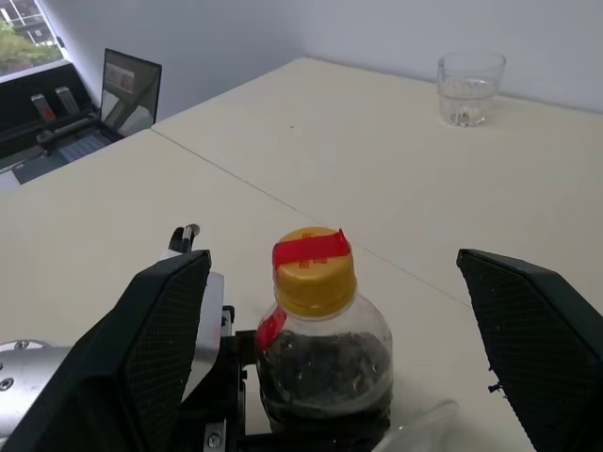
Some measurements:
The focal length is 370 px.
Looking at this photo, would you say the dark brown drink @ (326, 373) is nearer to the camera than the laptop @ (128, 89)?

Yes.

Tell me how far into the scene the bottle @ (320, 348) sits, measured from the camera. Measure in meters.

Approximately 0.139 metres.

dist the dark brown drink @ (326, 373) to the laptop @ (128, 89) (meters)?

Approximately 1.057 metres.

